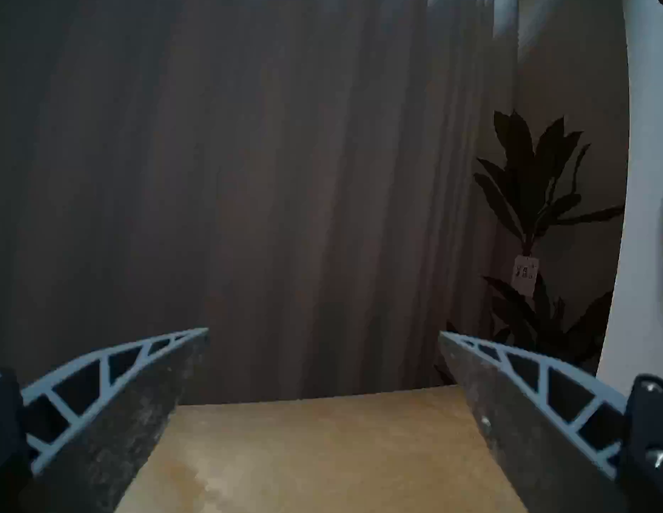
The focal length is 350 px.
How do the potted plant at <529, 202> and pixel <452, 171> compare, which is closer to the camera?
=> the potted plant at <529, 202>
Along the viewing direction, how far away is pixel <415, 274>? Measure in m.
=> 1.232 metres
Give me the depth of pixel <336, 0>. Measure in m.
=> 1.005 metres
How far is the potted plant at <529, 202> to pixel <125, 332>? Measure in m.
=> 1.207 metres
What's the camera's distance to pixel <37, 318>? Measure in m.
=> 0.726 metres
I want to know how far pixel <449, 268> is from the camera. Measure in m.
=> 1.316 metres
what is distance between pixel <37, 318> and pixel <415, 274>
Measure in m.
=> 1.120 metres
